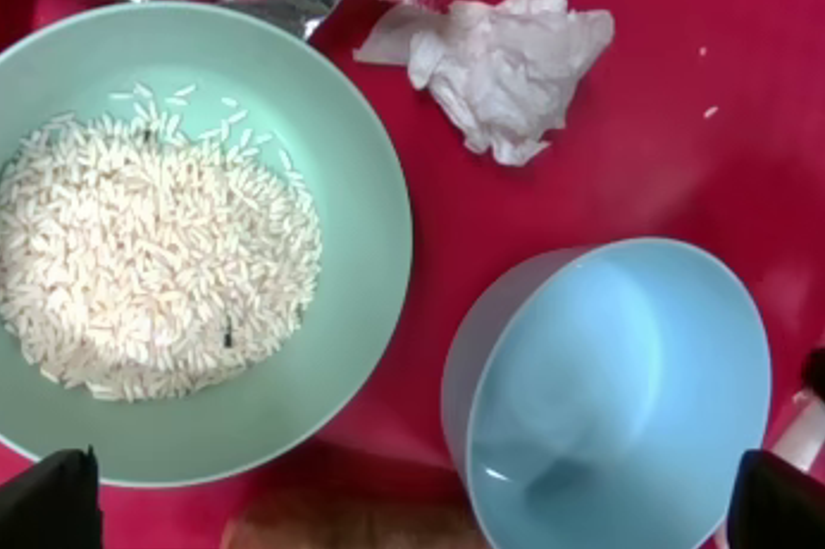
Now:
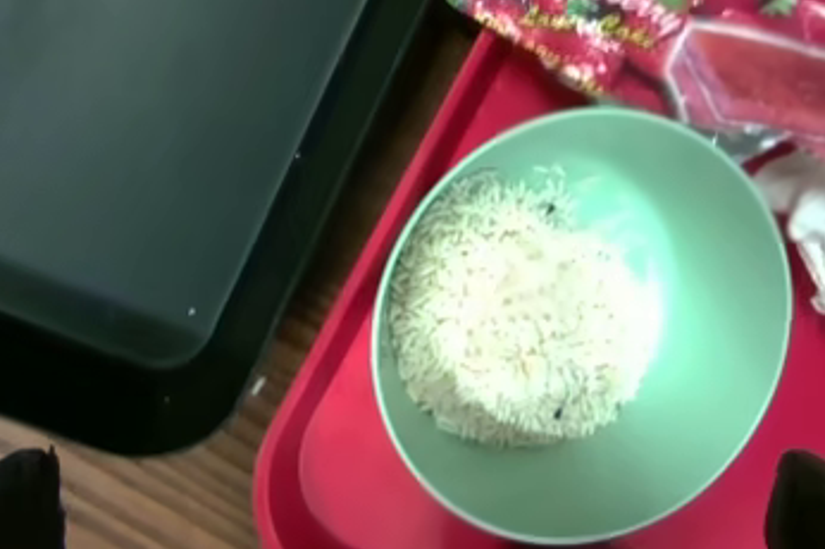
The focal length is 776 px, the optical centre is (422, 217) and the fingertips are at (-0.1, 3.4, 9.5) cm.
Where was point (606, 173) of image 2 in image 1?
[198, 78]
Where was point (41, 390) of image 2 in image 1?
out of view
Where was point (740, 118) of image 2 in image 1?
out of view
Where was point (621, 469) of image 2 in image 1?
[319, 369]
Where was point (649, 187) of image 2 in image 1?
[242, 79]
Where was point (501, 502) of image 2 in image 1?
[203, 447]
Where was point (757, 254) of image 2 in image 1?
[350, 115]
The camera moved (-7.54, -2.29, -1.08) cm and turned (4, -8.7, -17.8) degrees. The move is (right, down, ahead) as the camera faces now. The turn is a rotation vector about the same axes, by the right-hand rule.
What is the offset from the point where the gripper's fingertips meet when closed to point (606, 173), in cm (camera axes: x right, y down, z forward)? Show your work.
In image 1: (198, 78)
Lens distortion: small
With the camera's turn undone = (198, 78) rotated by (-4, 8.7, 17.8) degrees = (364, 94)
Disparity in x = 364 − 606 = -242 px
Pixels from centre = 364 − 422 = -58 px
Depth = (focal length × move right − pixels from centre × move ahead) ÷ disparity = (776 × (-7.54) − (-58) × (-1.08)) ÷ (-242) = (-5851.04 − 62.64) ÷ (-242) = -5913.68 ÷ (-242) = 24.4 cm
Right of the camera = (x − centre x) × depth ÷ focal length = (606 − 422) × 24.4 ÷ 776 = 5.8 cm
Down from the camera = (y − centre y) × depth ÷ focal length = (173 − 217) × 24.4 ÷ 776 = -1.4 cm
From the fingertips = (right, down, depth) − fingertips = (5.8, -1.4, 24.4) − (-0.1, 3.4, 9.5) = (5.9, -4.8, 14.9) cm
Between the fingers? no
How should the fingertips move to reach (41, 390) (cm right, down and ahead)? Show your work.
In image 1: out of view, so can't triangulate
Depth by eye ≈ 20.3 cm
Right of the camera = (x − centre x) × depth ÷ focal length = (41 − 422) × 20.3 ÷ 776 = -10.0 cm
Down from the camera = (y − centre y) × depth ÷ focal length = (390 − 217) × 20.3 ÷ 776 = 4.5 cm
From the fingertips = (right, down, depth) − fingertips = (-10.0, 4.5, 20.3) − (-0.1, 3.4, 9.5) = (-9.9, 1.1, 10.8) cm
Between the fingers? no
